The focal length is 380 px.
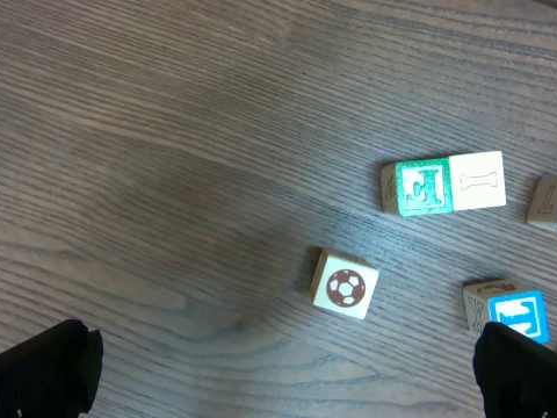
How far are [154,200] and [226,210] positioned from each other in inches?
1.84

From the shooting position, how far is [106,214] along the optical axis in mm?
241

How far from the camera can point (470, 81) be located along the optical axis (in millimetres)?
240

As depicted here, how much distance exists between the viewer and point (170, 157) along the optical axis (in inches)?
9.47

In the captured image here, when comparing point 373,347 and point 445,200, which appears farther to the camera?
point 373,347

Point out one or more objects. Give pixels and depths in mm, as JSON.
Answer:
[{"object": "soccer-ball cube", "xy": [342, 286], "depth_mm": 211}]

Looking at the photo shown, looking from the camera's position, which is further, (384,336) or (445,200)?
(384,336)

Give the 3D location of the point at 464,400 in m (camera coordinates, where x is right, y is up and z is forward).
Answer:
(0.121, -0.124, 0.243)

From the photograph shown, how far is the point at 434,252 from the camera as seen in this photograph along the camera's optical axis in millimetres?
242

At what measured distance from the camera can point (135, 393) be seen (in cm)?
24.3

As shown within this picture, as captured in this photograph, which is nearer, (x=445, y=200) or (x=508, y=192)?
(x=445, y=200)

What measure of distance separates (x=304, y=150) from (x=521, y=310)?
0.509 feet

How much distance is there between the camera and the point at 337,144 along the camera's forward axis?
24.0 cm

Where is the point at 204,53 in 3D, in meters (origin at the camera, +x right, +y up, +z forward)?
(-0.047, 0.099, 0.240)

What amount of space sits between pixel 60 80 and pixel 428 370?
30.2 centimetres

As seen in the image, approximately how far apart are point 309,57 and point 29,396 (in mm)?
223

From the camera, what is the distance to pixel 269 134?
0.788 ft

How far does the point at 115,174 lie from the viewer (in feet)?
0.79
